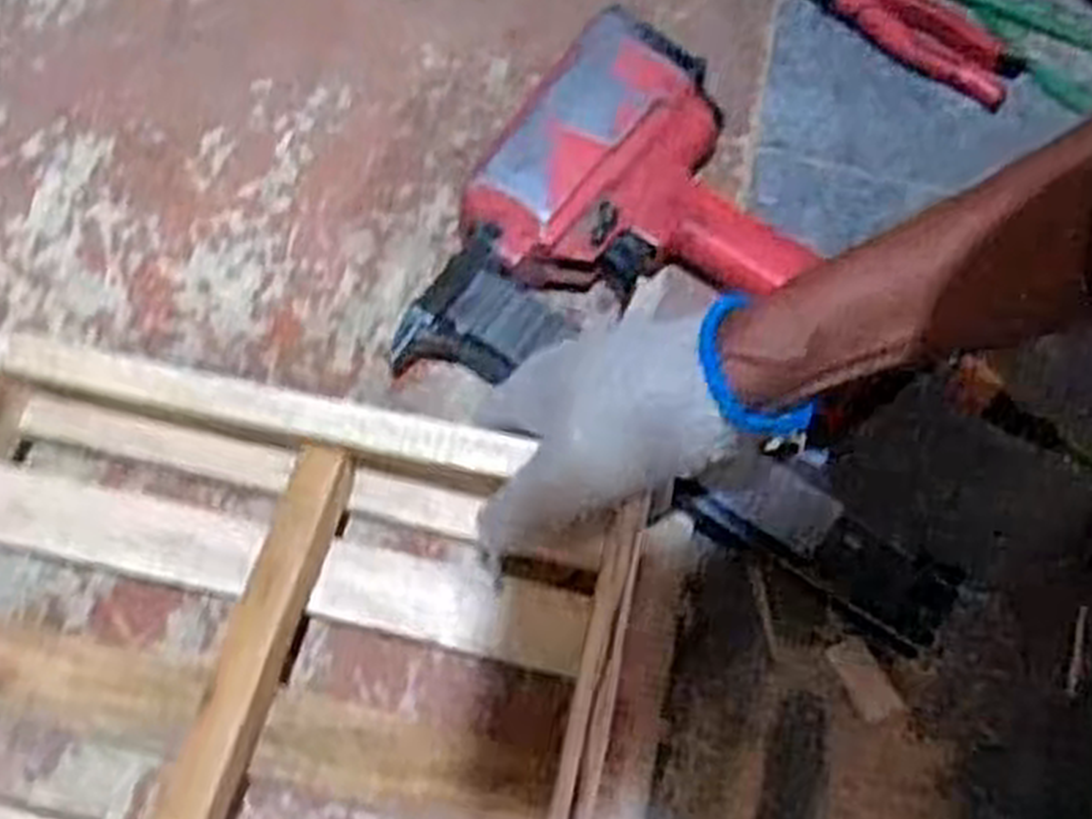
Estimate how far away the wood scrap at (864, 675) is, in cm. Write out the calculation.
Edges: (841, 639), (887, 720)
Physical size ≈ 4.4 cm
Size in the image = √((887 − 841)² + (720 − 639)²) = 93 px
Focal length ≈ 1200 px
Depth = focal length × physical size ÷ size in the image = 1200 × 4.4 ÷ 93 = 56.8 cm
